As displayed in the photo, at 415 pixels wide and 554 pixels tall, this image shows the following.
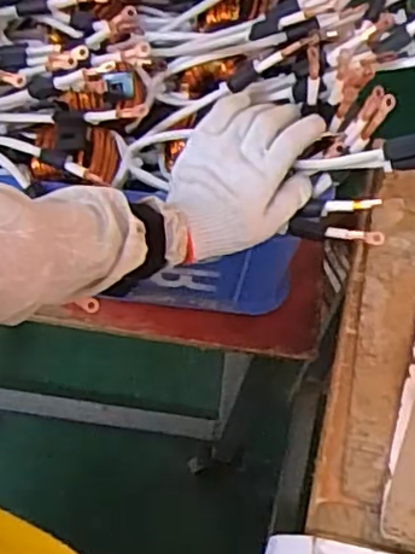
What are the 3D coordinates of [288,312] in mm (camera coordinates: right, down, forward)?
(95, 41, 834)

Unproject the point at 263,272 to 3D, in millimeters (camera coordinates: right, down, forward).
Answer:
(61, -5, 785)

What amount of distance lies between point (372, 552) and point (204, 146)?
37.0 centimetres

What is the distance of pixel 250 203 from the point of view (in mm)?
599

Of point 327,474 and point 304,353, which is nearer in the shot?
point 327,474

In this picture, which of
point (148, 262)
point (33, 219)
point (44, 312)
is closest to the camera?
point (33, 219)

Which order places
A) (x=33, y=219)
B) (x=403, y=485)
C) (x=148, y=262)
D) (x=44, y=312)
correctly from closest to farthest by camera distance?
(x=33, y=219), (x=148, y=262), (x=403, y=485), (x=44, y=312)

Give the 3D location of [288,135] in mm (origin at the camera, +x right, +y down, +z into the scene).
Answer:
(69, -121, 616)

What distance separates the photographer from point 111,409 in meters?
1.235

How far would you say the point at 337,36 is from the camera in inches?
27.78

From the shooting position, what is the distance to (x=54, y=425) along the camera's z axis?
4.541 ft

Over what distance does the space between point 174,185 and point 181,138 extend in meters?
0.056

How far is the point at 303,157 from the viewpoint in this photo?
2.075 ft

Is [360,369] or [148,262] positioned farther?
[360,369]

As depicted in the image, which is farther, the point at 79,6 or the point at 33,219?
the point at 79,6

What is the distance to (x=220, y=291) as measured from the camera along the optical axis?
797 mm

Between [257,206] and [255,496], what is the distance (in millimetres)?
962

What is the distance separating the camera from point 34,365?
151.5 cm

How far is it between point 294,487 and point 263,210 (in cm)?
87.7

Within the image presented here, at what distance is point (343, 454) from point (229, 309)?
222 mm

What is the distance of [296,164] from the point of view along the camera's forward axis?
2.072ft

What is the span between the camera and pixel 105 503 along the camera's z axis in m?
1.412

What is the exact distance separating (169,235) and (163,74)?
0.694 feet
